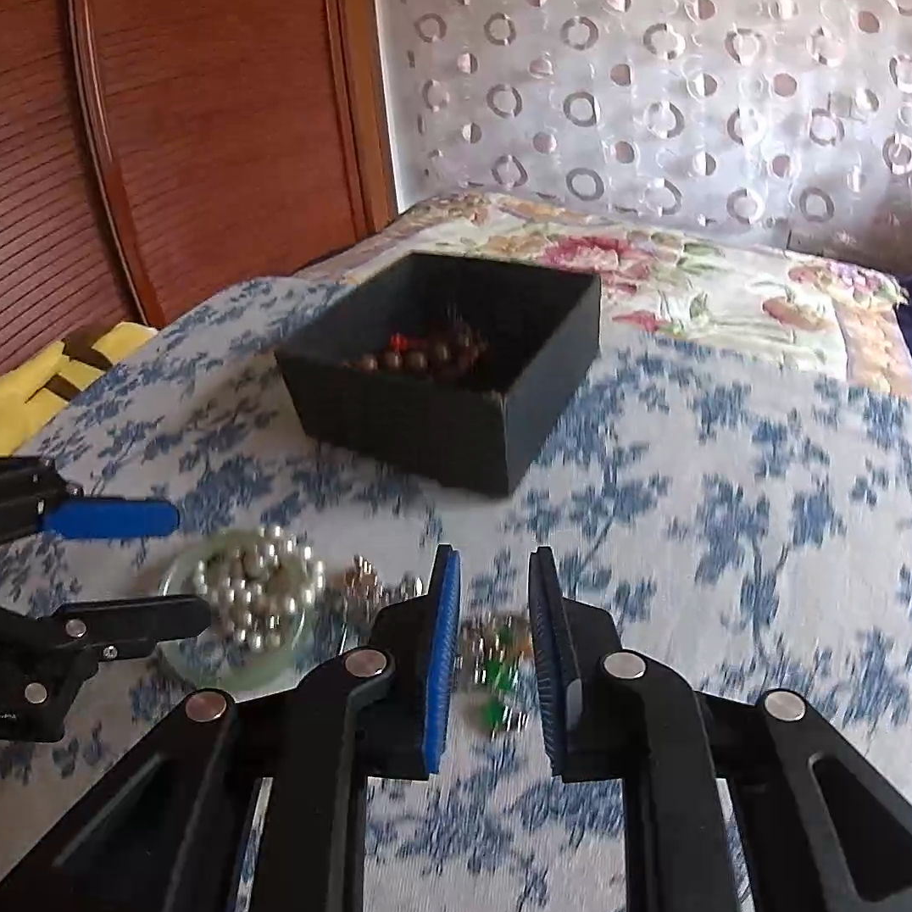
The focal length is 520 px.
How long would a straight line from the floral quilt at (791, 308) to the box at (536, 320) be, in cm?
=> 89.5
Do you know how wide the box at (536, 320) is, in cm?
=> 15.2
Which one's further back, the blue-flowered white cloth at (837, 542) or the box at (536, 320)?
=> box
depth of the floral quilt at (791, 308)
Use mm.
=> 941
